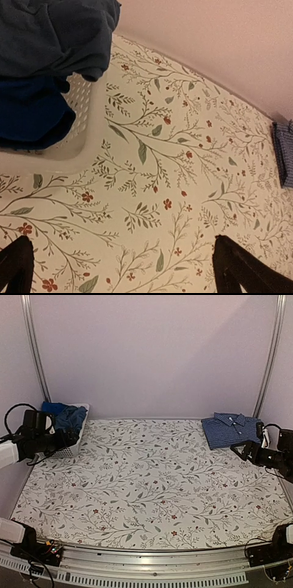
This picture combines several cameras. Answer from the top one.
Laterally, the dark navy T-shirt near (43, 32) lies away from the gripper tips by 3 in to the left.
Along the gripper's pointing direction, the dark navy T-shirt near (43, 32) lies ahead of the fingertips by 7 in.
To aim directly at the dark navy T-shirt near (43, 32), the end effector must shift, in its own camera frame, up.
